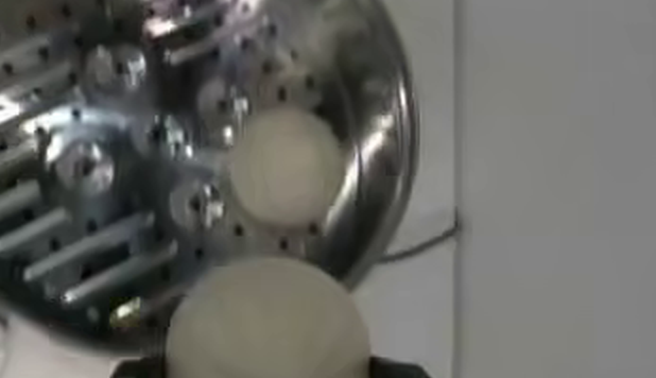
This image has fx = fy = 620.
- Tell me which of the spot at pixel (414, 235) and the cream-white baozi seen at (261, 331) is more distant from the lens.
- the spot at pixel (414, 235)
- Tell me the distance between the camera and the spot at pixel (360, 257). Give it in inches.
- approximately 13.7 inches
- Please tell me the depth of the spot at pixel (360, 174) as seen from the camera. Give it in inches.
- approximately 16.1 inches
